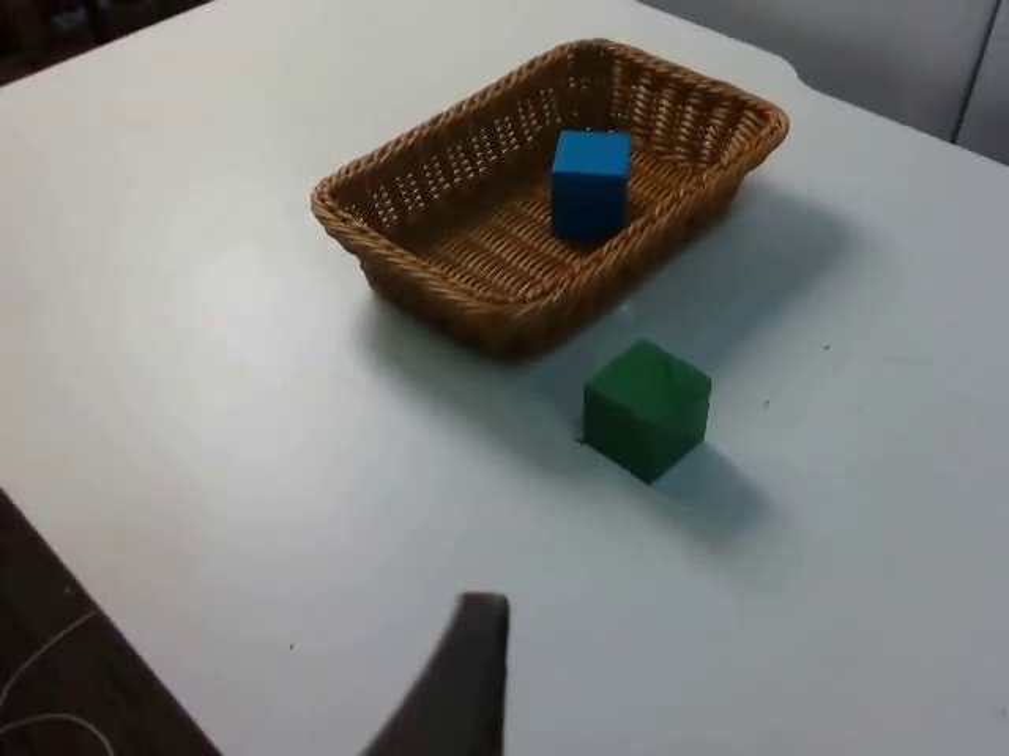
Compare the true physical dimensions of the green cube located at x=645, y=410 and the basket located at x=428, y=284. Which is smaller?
the green cube
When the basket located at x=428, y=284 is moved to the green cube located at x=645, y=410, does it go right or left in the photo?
right
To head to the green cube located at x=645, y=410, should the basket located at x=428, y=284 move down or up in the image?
down
